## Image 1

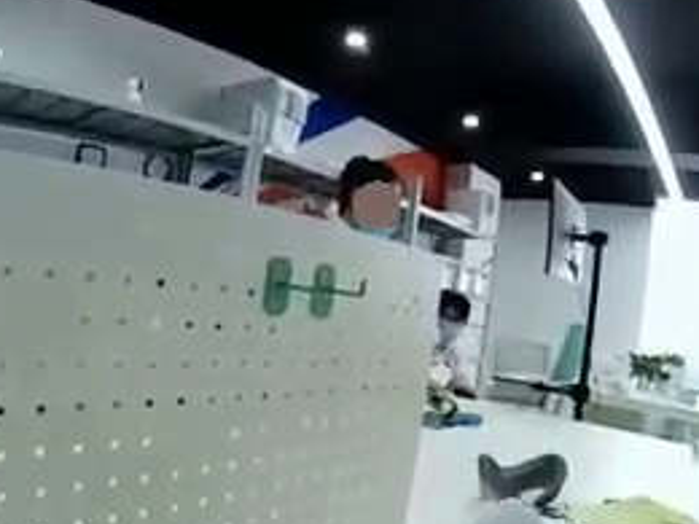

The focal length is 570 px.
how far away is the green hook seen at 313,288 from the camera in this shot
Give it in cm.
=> 45.6cm.
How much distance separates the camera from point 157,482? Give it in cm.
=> 34.4cm.
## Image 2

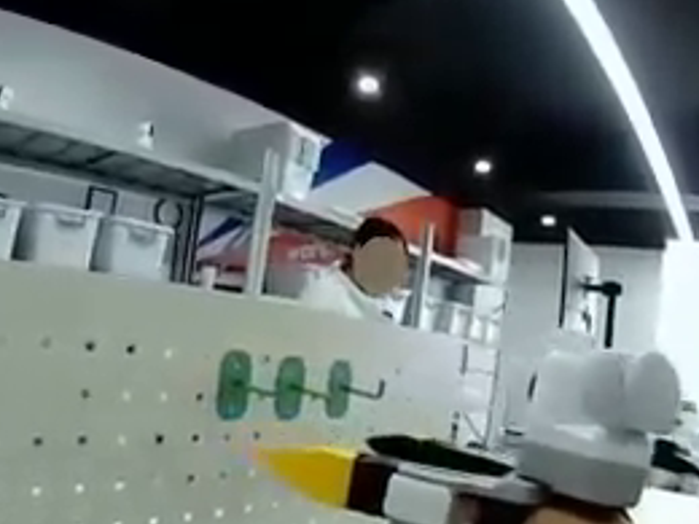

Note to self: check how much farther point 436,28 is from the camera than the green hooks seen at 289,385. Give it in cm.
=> 272.4cm.
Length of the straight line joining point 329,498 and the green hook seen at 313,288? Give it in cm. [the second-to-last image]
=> 19.6cm.
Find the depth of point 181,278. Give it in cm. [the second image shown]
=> 309.6cm.
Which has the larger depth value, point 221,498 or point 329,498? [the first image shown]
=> Point 329,498.
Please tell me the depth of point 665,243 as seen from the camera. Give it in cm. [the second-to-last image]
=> 557.1cm.
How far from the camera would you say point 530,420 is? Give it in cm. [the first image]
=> 181.0cm.
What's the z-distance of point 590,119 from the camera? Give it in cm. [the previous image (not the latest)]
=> 463.6cm.
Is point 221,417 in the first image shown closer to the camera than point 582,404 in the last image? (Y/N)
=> N.
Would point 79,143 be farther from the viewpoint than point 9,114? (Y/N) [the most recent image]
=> Y.
